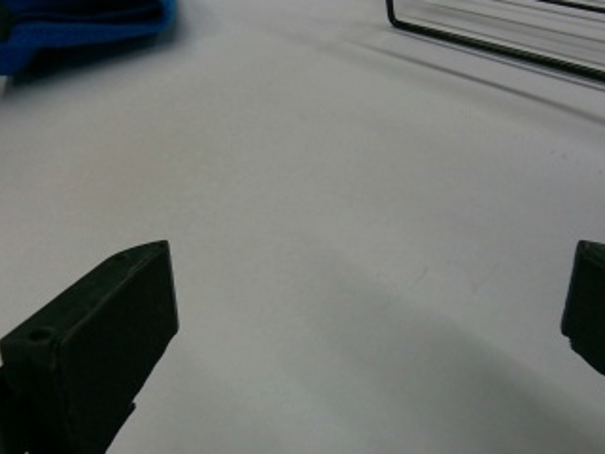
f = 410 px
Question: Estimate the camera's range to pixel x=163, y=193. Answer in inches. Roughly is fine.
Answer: 8 in

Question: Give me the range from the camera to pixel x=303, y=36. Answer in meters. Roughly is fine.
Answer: 0.27 m

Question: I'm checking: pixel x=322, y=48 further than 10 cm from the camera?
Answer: Yes

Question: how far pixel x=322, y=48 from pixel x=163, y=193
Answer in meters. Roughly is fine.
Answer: 0.14 m

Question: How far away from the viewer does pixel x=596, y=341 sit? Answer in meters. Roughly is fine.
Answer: 0.08 m

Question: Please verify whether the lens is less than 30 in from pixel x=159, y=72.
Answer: Yes

